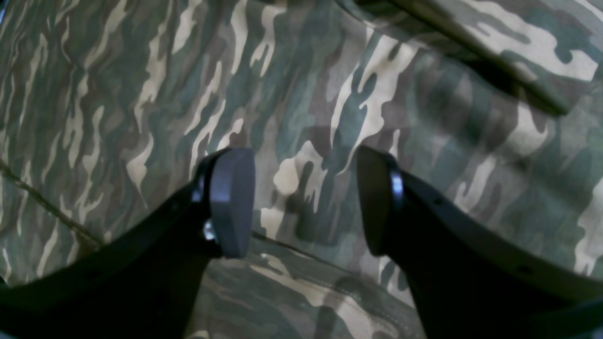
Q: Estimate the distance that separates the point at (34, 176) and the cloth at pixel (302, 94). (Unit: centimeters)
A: 27.5 cm
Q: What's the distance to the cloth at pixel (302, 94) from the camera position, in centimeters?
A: 17.5 cm
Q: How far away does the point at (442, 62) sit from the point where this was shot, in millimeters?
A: 149 mm
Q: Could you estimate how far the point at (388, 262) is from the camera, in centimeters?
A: 15.8 cm
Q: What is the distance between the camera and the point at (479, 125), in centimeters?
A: 14.4 cm
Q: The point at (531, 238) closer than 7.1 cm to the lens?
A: no
